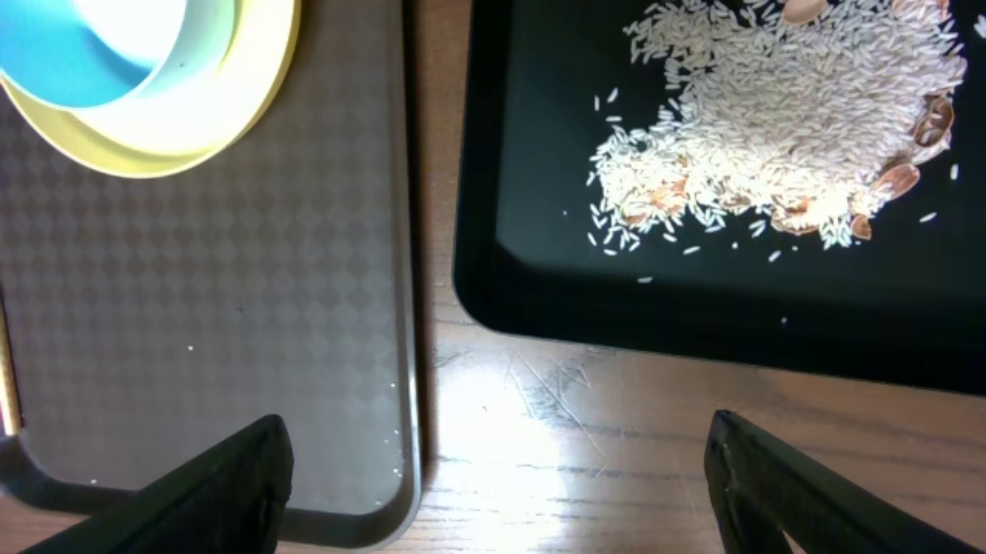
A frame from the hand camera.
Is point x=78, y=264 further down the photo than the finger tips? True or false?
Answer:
False.
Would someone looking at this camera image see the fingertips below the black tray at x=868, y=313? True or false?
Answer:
True.
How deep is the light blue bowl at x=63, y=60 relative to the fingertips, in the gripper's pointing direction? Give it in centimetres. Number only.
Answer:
20.1
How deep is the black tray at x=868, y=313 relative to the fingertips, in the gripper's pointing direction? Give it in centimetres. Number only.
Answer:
12.4
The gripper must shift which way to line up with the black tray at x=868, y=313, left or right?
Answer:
right
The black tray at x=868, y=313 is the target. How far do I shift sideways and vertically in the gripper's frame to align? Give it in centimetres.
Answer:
right by 16.9 / down by 3.7
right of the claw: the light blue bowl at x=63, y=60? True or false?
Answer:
False.
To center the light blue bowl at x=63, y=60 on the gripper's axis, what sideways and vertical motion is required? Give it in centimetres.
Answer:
left by 21.8 / up by 6.6
